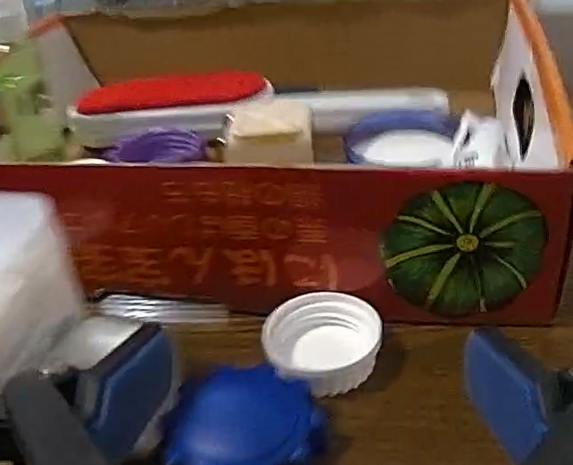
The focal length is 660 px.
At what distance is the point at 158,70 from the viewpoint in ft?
1.503

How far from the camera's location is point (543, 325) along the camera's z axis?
24.3 centimetres

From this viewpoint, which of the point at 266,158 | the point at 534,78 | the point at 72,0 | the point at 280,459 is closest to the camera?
the point at 280,459

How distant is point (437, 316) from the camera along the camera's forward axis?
0.247 metres

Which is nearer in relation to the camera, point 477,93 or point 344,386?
point 344,386

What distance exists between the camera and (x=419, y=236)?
227 mm

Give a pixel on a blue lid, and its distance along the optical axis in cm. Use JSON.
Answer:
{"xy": [244, 435], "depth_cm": 19.7}

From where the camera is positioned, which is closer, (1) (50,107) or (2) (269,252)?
(2) (269,252)

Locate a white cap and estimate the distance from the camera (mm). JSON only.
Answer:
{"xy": [322, 341], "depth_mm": 234}

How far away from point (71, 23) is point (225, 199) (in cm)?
29.5

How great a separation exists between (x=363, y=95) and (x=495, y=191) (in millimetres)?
192

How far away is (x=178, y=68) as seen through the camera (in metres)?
0.454

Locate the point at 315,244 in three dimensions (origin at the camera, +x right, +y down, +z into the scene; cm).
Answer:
(1.0, 0.4, 23.8)

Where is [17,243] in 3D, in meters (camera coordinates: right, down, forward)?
(-0.078, 0.004, 0.183)

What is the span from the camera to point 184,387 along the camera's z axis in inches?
8.77

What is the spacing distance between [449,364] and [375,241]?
53 mm

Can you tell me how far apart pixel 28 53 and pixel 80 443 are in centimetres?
32.1

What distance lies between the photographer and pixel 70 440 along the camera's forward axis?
7.6 cm

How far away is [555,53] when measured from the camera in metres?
0.476
